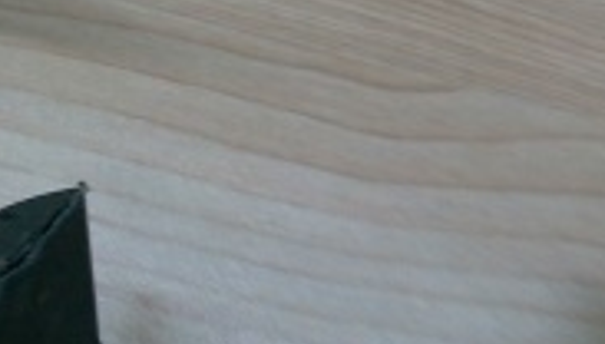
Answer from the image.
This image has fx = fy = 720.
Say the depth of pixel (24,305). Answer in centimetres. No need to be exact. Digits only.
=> 7
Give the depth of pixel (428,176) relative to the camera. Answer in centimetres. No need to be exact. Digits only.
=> 12
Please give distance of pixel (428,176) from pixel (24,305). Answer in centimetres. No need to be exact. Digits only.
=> 7
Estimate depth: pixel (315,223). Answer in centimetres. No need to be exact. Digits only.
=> 12
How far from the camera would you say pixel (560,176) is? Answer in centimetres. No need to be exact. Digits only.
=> 12
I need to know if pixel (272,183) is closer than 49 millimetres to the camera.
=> nope
